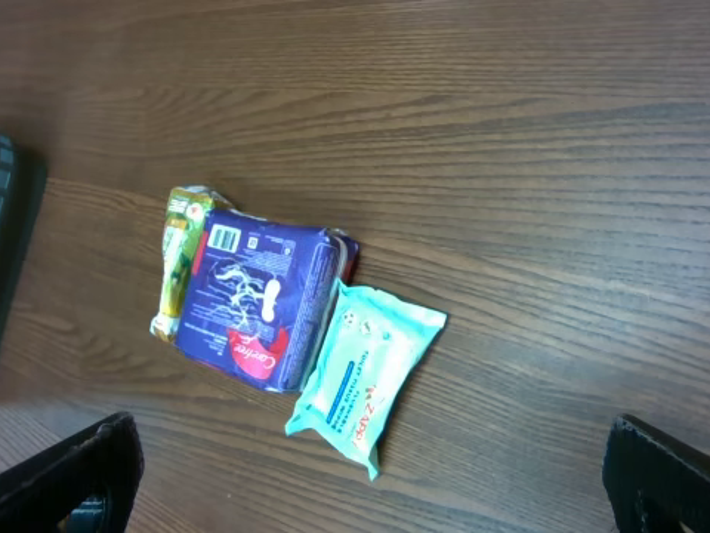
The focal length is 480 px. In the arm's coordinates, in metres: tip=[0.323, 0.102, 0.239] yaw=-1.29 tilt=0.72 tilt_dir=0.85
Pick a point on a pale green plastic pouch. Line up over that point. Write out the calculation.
Pale green plastic pouch: at (382, 327)
Where the gripper would land: (532, 373)
Offset right in the image ≈ -0.099 m
Offset up in the image ≈ 0.030 m
Image right, in the arm's axes = (cos(yaw), sin(yaw)) = (cos(-1.29), sin(-1.29)) = (0.277, -0.961)
Image up, in the arm's axes = (-sin(yaw), cos(yaw)) = (0.961, 0.277)
Move = offset right × image right + offset up × image up = -0.099 × (0.277, -0.961) + 0.030 × (0.961, 0.277) = (0.001, 0.103) m
Goal = tip + move = (0.323, 0.102) + (0.001, 0.103) = (0.324, 0.205) m
Length of the move = √(0.001² + 0.103²) = 0.103 m
Lined up before moving (within 0.02 m)? 0.103 ≥ 0.02, so no
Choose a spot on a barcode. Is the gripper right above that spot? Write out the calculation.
Barcode: at (224, 236)
Where the gripper would land: (532, 373)
Offset right in the image ≈ -0.225 m
Offset up in the image ≈ 0.102 m
Image right, in the arm's axes = (cos(yaw), sin(yaw)) = (cos(-1.29), sin(-1.29)) = (0.277, -0.961)
Image up, in the arm's axes = (-sin(yaw), cos(yaw)) = (0.961, 0.277)
Move = offset right × image right + offset up × image up = -0.225 × (0.277, -0.961) + 0.102 × (0.961, 0.277) = (0.036, 0.244) m
Goal = tip + move = (0.323, 0.102) + (0.036, 0.244) = (0.359, 0.346) m
Length of the move = √(0.036² + 0.244²) = 0.247 m
Lined up (within 0.02 m)? 0.247 ≥ 0.02, so no
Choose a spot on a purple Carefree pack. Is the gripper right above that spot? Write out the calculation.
Purple Carefree pack: at (271, 265)
Where the gripper would land: (532, 373)
Offset right in the image ≈ -0.176 m
Offset up in the image ≈ 0.075 m
Image right, in the arm's axes = (cos(yaw), sin(yaw)) = (cos(-1.29), sin(-1.29)) = (0.277, -0.961)
Image up, in the arm's axes = (-sin(yaw), cos(yaw)) = (0.961, 0.277)
Move = offset right × image right + offset up × image up = -0.176 × (0.277, -0.961) + 0.075 × (0.961, 0.277) = (0.023, 0.190) m
Goal = tip + move = (0.323, 0.102) + (0.023, 0.190) = (0.346, 0.292) m
Length of the move = √(0.023² + 0.190²) = 0.191 m
Lined up (within 0.02 m)? 0.191 ≥ 0.02, so no
